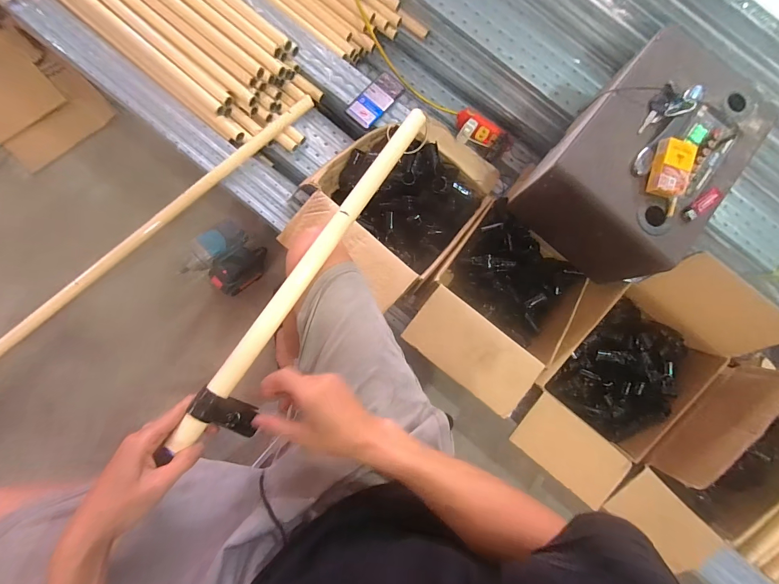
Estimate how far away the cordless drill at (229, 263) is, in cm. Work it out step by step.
Endpoints: (194, 239), (264, 272)
Physical size ≈ 17.5 cm
Size in pixels = √((264 − 194)² + (272 − 239)²) = 77 px
Focal length ≈ 360 px
Depth = focal length × physical size / size in pixels = 360 × 17.5 / 77 = 81.8 cm
